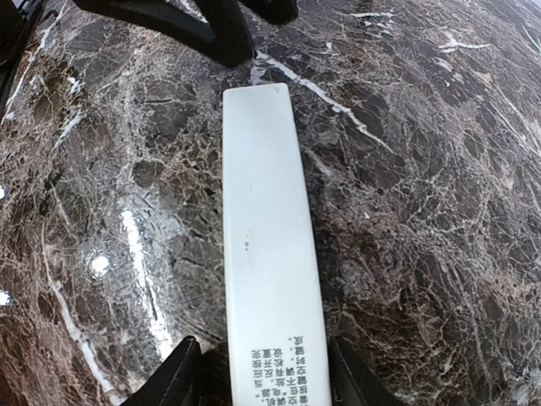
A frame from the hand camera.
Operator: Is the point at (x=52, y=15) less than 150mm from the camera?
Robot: nope
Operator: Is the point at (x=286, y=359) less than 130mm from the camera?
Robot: yep
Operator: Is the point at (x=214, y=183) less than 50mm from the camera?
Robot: nope
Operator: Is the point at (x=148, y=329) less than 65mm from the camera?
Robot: nope
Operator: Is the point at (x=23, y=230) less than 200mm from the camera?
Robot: yep
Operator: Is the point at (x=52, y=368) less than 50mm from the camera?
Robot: nope
